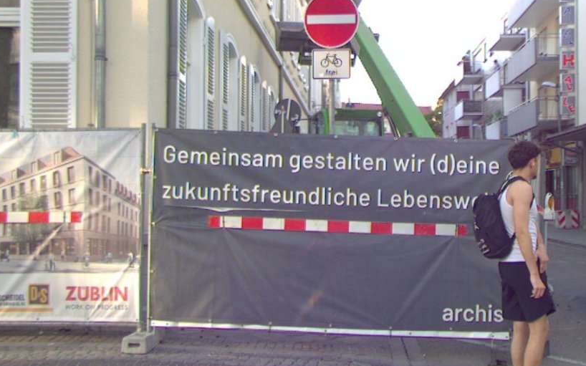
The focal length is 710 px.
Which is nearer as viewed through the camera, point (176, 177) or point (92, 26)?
point (176, 177)

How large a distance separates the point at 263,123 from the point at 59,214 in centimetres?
921

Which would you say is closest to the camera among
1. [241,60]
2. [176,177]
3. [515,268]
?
[515,268]

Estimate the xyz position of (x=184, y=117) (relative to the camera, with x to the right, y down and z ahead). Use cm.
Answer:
(-148, -88, 998)

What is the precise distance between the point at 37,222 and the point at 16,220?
206mm

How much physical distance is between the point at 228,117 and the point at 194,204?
20.7 feet

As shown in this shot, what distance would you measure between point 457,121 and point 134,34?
60936 mm

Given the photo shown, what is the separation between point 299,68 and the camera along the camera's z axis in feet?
88.5

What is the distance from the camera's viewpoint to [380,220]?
6.49m

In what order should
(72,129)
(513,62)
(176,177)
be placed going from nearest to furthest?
(176,177), (72,129), (513,62)

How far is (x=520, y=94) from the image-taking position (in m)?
38.7

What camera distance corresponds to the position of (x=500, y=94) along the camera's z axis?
45.9 metres

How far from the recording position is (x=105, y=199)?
688 centimetres

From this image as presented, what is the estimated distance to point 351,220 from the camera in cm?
651

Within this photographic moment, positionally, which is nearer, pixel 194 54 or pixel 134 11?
pixel 134 11

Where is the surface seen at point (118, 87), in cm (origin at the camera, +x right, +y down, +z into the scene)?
(-177, -94, 745)

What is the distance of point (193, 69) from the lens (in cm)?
1001

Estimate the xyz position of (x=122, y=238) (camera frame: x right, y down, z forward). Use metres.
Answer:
(-1.58, 0.50, 6.79)

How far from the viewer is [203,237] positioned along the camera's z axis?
671cm

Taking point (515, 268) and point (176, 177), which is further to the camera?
point (176, 177)

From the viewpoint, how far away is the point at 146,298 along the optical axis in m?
7.05

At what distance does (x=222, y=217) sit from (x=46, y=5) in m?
2.90

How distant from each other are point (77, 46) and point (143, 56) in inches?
26.7
